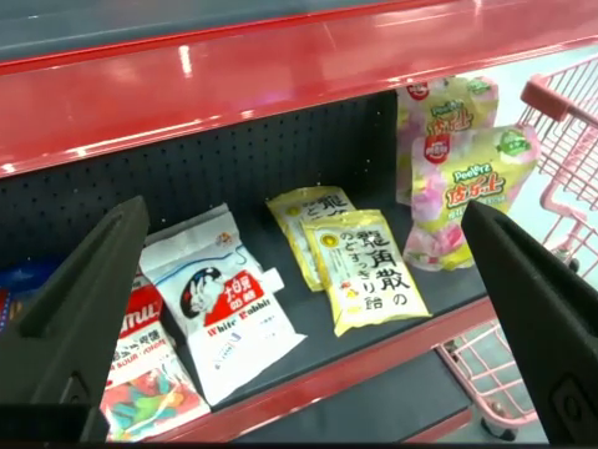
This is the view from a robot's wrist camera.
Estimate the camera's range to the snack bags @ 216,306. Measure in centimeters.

49.8

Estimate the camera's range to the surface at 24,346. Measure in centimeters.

7.3

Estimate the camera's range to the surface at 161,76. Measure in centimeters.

17.1

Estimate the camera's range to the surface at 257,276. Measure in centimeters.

53.0

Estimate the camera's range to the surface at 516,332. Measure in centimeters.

10.5

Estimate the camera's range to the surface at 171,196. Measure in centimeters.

58.6

